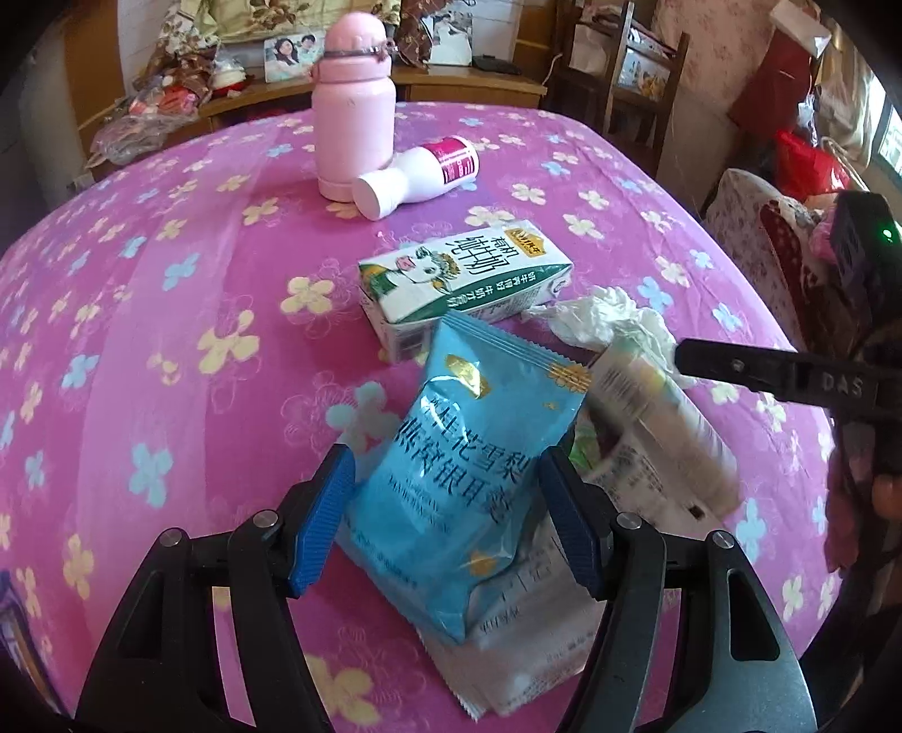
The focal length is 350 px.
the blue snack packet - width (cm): 5.4
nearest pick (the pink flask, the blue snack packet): blue snack packet
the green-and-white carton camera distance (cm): 17.6
